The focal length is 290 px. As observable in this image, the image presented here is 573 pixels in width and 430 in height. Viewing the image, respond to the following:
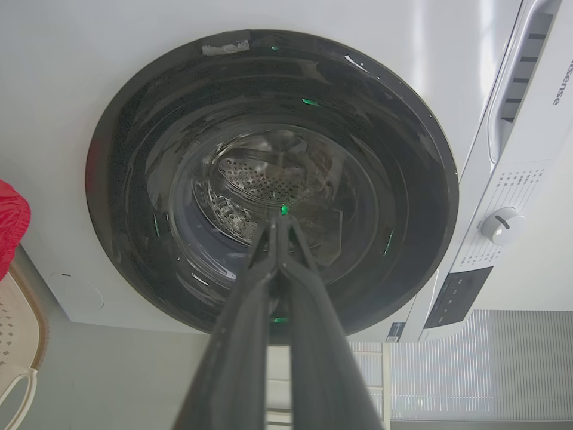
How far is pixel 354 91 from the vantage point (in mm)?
309

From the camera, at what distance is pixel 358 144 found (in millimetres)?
360

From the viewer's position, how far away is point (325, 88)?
0.311 metres

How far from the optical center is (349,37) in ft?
0.975

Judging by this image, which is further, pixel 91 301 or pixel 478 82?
pixel 91 301

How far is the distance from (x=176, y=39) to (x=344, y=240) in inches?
14.09

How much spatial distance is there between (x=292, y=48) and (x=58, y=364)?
2.570 ft

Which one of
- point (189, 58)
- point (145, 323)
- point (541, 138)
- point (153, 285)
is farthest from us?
point (145, 323)

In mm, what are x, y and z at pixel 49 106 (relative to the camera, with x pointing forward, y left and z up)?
(367, 309, 142)

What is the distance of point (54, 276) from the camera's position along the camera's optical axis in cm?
56.4

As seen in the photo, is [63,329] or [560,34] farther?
[63,329]

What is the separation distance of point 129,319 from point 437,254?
611 mm

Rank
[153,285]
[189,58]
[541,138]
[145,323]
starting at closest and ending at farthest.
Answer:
[189,58]
[541,138]
[153,285]
[145,323]

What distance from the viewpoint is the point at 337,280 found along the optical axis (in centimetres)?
49.1

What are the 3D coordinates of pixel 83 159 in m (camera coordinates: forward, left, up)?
(0.407, 0.288, 0.079)

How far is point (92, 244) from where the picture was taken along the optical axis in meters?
0.506

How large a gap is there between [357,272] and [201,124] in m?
0.321

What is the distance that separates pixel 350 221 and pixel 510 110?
0.249m

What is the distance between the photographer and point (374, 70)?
29.7cm

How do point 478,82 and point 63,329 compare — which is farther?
point 63,329

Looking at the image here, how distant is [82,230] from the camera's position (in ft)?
1.600

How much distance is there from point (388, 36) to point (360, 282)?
34.6 centimetres

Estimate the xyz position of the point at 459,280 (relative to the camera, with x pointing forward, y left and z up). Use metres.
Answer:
(0.543, -0.321, -0.121)
